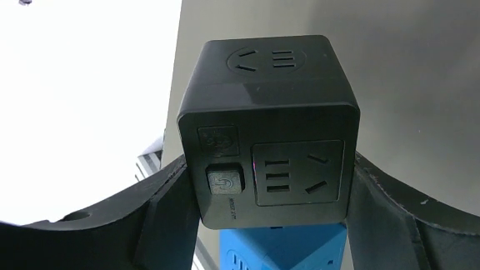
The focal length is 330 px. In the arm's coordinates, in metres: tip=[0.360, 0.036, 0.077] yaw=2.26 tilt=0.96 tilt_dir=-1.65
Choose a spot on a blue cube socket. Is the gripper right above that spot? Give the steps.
Blue cube socket: at (278, 269)
Spot straight below the gripper: (350, 126)
Error right in the picture ~ -0.005 m
Error up in the picture ~ -0.070 m
Picture right, in the arm's axes = (cos(yaw), sin(yaw)) = (cos(2.26), sin(2.26)) = (-0.636, 0.772)
Picture up, in the arm's axes = (-sin(yaw), cos(yaw)) = (-0.772, -0.636)
Move = error right * picture right + error up * picture up = -0.005 * (-0.636, 0.772) + (-0.070) * (-0.772, -0.636) = (0.057, 0.041) m
New position = tip + move = (0.360, 0.036) + (0.057, 0.041) = (0.417, 0.077) m
Distance to move = sqrt(0.057**2 + 0.041**2) = 0.070 m
Lined up (within 0.02 m)? 0.070 >= 0.02, so no
